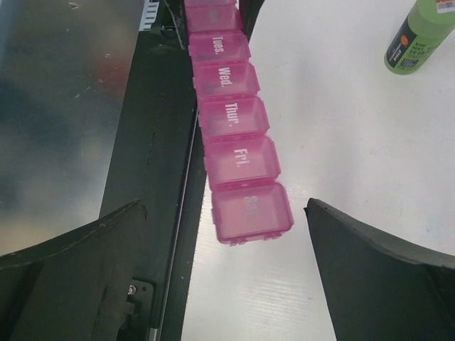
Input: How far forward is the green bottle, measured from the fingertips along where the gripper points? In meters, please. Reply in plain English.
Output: The gripper's remaining advance to be level with the green bottle is 0.22 m.
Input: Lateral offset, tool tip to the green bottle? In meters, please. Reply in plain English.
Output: The left/right displacement of the green bottle relative to the tool tip is 0.21 m right.
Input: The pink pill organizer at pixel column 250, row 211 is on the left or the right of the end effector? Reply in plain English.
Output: For alignment with the pink pill organizer at pixel column 250, row 211, the direction of travel is right.
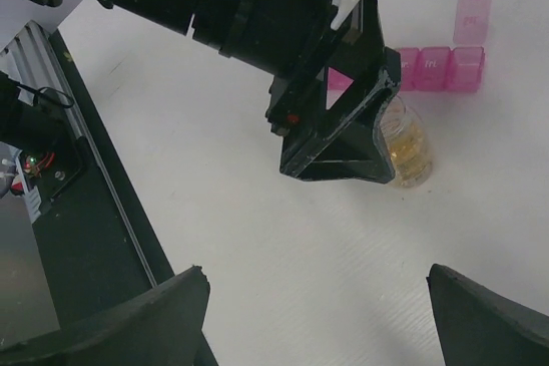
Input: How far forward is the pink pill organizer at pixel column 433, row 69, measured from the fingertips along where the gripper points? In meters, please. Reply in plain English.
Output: The gripper's remaining advance to be level with the pink pill organizer is 0.25 m.
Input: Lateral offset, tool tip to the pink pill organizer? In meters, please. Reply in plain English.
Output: The left/right displacement of the pink pill organizer relative to the tool tip is 0.10 m right.
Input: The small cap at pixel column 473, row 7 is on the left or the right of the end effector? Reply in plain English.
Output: For alignment with the small cap at pixel column 473, row 7, the direction of travel is right.
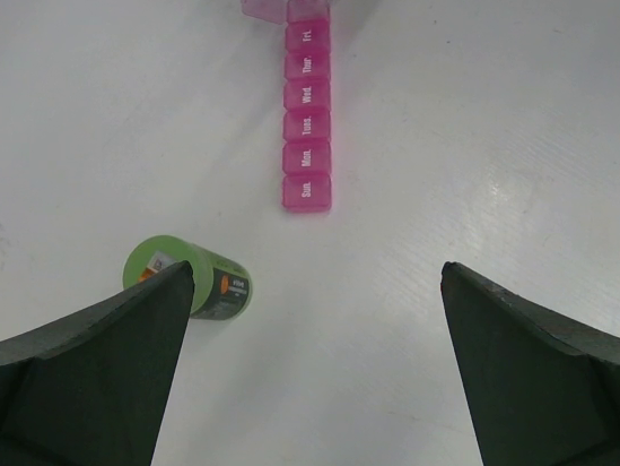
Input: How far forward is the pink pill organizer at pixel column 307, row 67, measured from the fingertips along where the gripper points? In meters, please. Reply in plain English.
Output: The gripper's remaining advance to be level with the pink pill organizer is 0.26 m.
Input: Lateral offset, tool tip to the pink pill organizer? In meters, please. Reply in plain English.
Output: The left/right displacement of the pink pill organizer relative to the tool tip is 0.01 m left.
